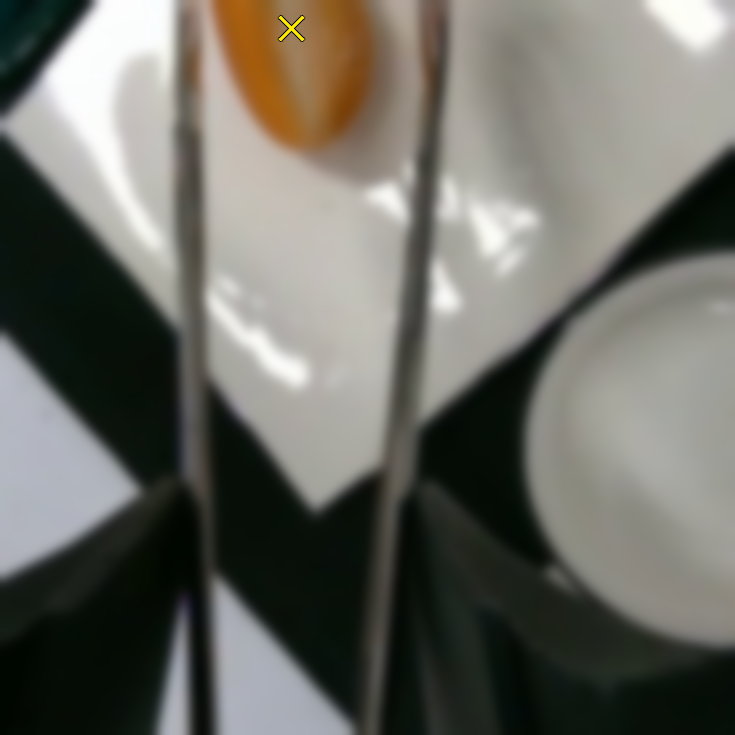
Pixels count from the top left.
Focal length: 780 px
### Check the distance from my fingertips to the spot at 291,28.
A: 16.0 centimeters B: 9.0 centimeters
A

